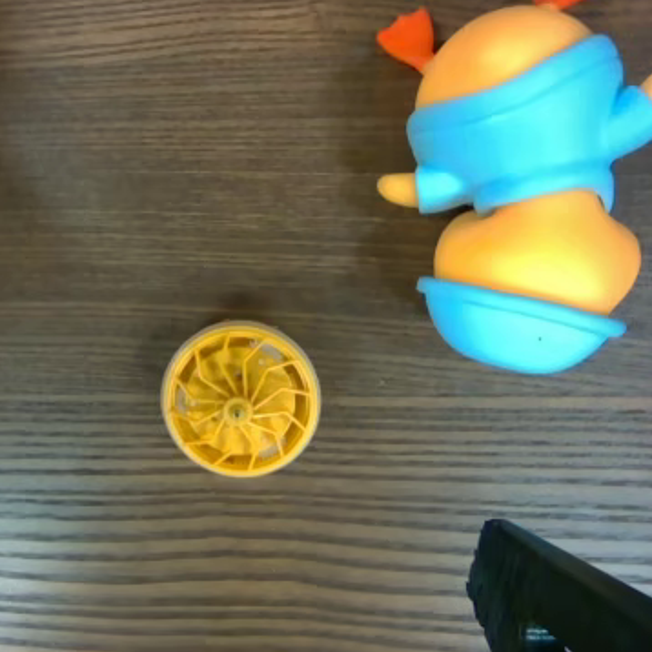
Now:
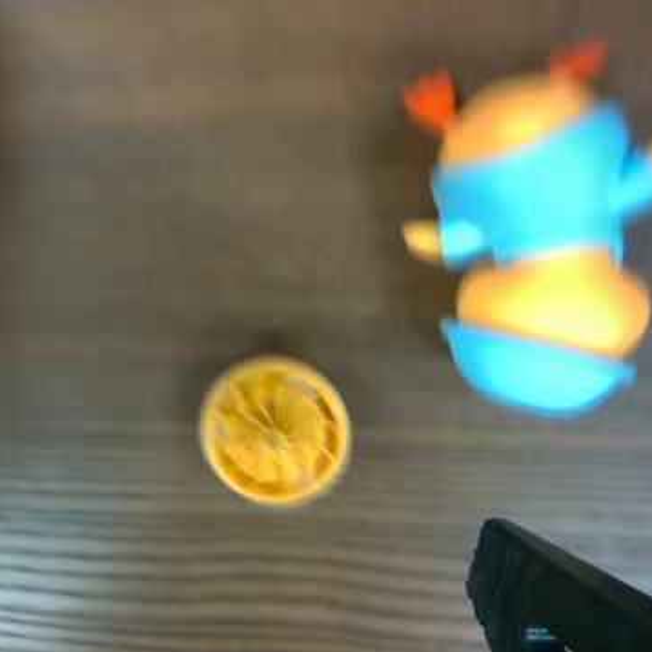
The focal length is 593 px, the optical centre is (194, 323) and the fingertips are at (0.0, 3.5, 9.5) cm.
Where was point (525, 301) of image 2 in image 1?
[507, 254]
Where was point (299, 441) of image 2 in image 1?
[268, 411]
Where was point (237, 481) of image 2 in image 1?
[202, 455]
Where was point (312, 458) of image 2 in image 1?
[281, 429]
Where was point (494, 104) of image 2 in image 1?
[476, 41]
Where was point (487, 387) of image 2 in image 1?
[465, 349]
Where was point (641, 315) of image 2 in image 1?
[631, 268]
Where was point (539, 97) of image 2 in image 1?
[525, 32]
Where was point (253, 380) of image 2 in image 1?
[217, 348]
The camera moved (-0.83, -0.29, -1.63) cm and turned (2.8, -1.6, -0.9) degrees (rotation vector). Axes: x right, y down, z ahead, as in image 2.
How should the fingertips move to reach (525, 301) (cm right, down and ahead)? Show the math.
Match in image 1: (507, 254)
Lens distortion: small
Without the rotation = (507, 254) rotated by (-2.8, 1.6, 0.9) degrees = (528, 287)
Disparity in y = 287 - 301 = -14 px
Pixels from centre = 287 - 323 = -36 px
Depth = (focal length * move down - pixels from centre * move ahead) / disparity = (593 * (-0.29) - (-36) * (-1.63)) / (-14) = (-171.97 - 58.68) / (-14) = -230.65 / (-14) = 16.5 cm
Right of the camera = (x - centre x) * depth / focal length = (525 - 194) * 16.5 / 593 = 9.2 cm
Down from the camera = (y - centre y) * depth / focal length = (301 - 323) * 16.5 / 593 = -0.6 cm
Offset = (right, down, depth) - fingertips = (9.2, -0.6, 16.5) - (0.0, 3.5, 9.5) = (9.2, -4.1, 7.0) cm
Between the fingers? no
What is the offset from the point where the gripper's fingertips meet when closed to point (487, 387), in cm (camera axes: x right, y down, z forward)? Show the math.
Match in image 1: (465, 349)
Lens distortion: small
Without the rotation = (465, 349) rotated by (-2.8, 1.6, 0.9) degrees = (486, 383)
Disparity in y = 383 - 387 = -4 px, too small to triangulate
Depth by eye ≈ 18.3 cm
Right of the camera = (x - centre x) * depth / focal length = (487 - 194) * 18.3 / 593 = 9.0 cm
Down from the camera = (y - centre y) * depth / focal length = (387 - 323) * 18.3 / 593 = 2.0 cm
Offset = (right, down, depth) - fingertips = (9.0, 2.0, 18.3) - (0.0, 3.5, 9.5) = (9.0, -1.5, 8.8) cm
Between the fingers? no
